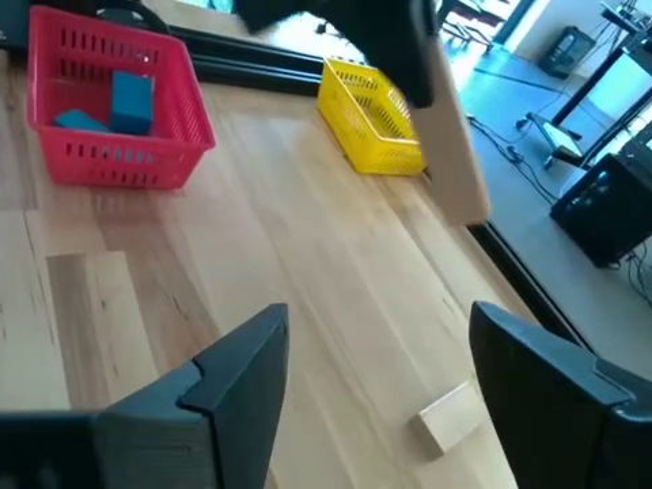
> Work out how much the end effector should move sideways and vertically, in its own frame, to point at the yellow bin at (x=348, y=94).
0.5 cm left / 4.1 cm up
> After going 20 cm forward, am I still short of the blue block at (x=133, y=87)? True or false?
true
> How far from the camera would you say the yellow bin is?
about 47.9 cm
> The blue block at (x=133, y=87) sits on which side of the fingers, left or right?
left
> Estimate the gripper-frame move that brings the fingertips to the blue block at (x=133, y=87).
18.5 cm left / 5.0 cm up / 29.1 cm forward
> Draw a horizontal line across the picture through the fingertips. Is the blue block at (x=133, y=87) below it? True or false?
false
